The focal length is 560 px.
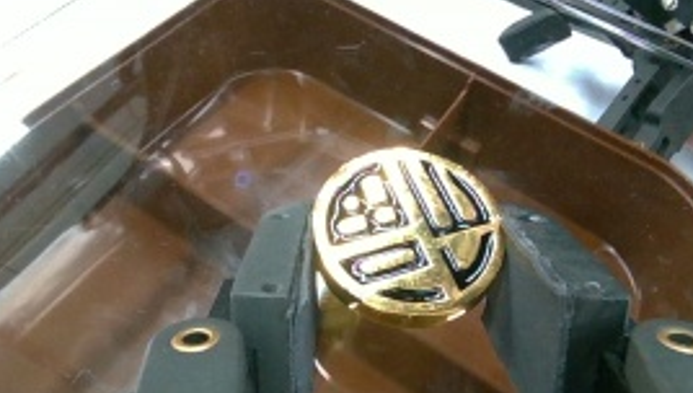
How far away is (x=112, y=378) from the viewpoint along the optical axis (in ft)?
0.73

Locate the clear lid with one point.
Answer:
(65, 218)

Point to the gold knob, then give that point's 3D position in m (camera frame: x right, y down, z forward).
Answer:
(407, 231), at (0.010, 0.006, 0.096)

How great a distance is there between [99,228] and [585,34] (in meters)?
0.33

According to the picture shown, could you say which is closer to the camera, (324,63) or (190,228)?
(190,228)

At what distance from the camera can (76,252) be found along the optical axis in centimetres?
25.1

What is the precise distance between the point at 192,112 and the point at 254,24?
58mm

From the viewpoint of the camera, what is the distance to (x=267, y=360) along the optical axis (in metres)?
0.07

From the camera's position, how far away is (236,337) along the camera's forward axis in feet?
0.23

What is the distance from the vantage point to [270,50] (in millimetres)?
321

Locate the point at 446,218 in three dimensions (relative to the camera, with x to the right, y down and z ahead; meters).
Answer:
(0.017, 0.004, 0.097)

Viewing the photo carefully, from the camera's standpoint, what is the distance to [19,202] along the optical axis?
9.40 inches

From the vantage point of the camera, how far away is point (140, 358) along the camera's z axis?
0.748ft

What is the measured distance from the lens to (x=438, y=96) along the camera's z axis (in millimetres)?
284

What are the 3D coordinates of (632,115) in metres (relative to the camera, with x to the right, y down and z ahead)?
(0.137, -0.039, 0.268)

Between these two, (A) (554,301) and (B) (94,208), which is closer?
(A) (554,301)

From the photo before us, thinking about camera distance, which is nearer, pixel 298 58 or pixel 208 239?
pixel 208 239

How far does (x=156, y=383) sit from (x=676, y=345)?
61 millimetres

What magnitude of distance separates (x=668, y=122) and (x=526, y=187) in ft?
0.23
